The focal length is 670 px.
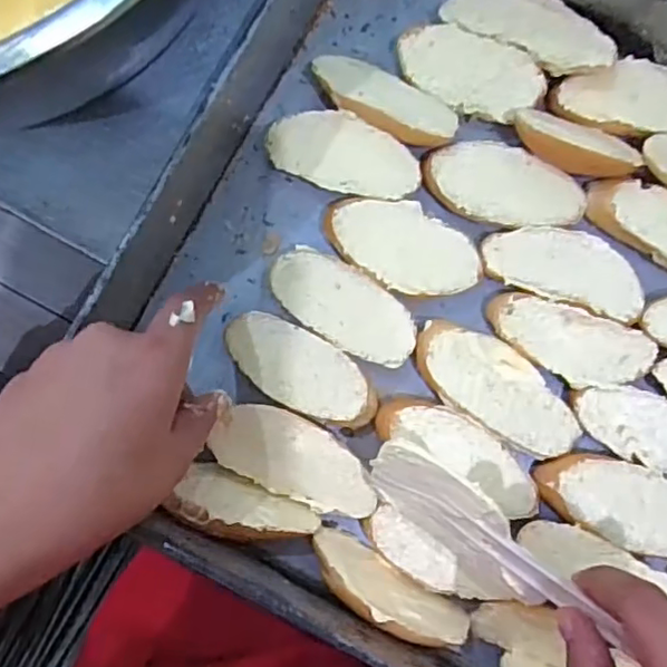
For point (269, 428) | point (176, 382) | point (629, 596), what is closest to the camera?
point (629, 596)

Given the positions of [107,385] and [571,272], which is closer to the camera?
[107,385]

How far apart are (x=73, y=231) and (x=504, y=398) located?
26.7cm

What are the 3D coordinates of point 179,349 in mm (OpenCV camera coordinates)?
(-65, 7, 281)

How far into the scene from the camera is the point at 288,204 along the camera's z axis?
390 mm

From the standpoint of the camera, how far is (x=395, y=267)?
0.370 metres

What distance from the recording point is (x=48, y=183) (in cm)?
38.8

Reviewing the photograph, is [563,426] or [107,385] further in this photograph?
[563,426]

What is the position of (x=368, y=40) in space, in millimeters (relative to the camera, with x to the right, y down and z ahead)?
(21, -174, 401)

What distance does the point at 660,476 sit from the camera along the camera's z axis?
0.367 meters

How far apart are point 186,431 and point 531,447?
0.187m

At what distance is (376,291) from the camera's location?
14.63 inches

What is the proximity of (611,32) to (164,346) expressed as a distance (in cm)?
30.2

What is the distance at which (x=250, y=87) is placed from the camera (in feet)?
1.196

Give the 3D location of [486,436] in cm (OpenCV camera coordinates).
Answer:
(8.3, 5.6, 36.6)

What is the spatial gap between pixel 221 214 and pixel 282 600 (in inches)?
8.25

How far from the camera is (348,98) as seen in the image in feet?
1.216

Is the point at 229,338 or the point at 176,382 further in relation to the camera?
the point at 229,338

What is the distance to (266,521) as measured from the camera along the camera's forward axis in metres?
0.339

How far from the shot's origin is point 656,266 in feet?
1.293

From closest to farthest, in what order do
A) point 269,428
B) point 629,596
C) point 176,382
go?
1. point 629,596
2. point 176,382
3. point 269,428

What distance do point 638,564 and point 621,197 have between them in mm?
201

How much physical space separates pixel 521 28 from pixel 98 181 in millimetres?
259
